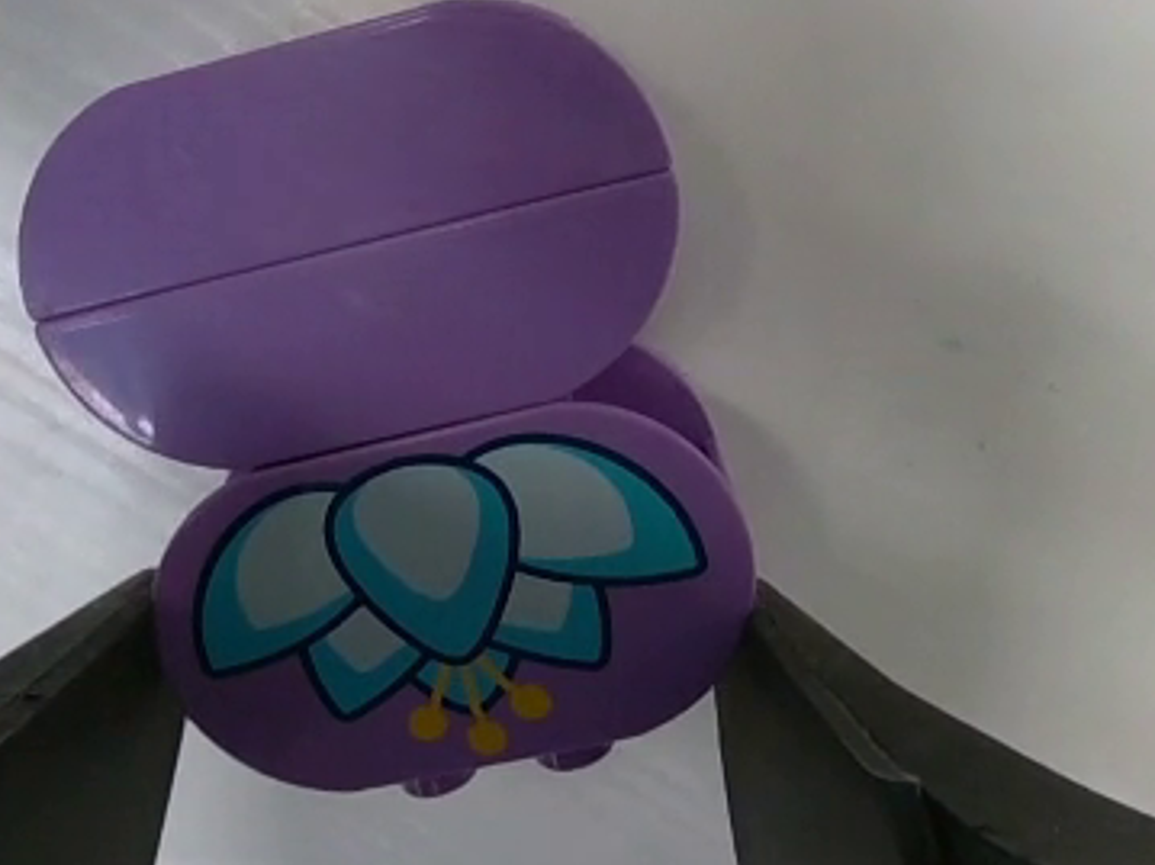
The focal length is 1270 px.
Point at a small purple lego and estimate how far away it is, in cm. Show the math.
Position in the image: (352, 268)
Edges: (300, 44), (488, 763)
Size in pixels = sqrt((488 - 300)**2 + (763 - 44)**2) = 743 px
True size ~ 7.4 cm
Depth = focal length * true size / size in pixels = 1270 * 7.4 / 743 = 12.6 cm
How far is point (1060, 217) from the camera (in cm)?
14.7
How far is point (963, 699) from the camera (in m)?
0.17
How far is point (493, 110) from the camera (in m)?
0.11
